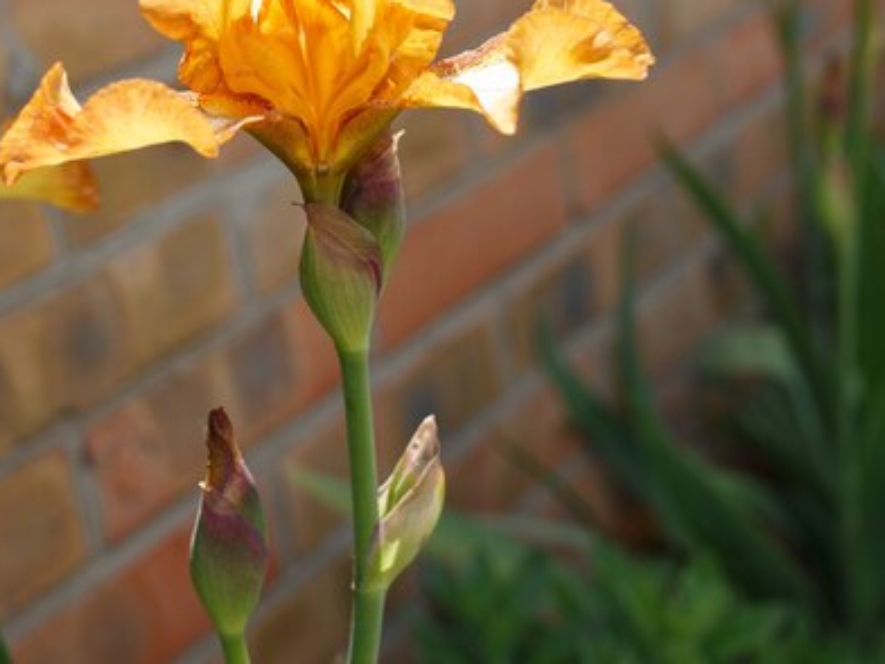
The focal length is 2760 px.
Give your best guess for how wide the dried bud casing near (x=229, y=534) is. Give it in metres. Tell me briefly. The real width of the dried bud casing near (x=229, y=534) is roughly 0.016 meters.
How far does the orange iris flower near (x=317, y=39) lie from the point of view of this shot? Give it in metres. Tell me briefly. The orange iris flower near (x=317, y=39) sits 0.578 meters from the camera.
